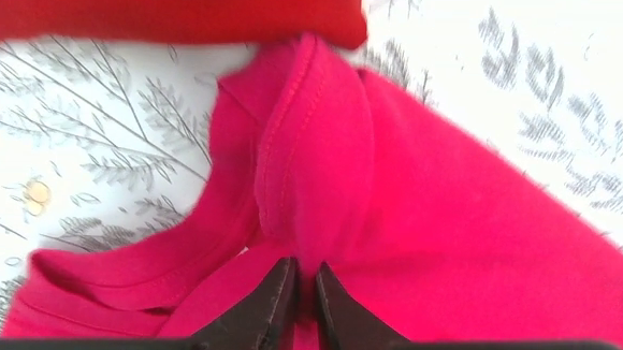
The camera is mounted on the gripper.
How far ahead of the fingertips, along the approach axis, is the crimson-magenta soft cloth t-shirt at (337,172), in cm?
2.5
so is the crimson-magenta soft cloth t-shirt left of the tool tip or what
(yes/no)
No.
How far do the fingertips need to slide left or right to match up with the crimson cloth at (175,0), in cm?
left by 4.8
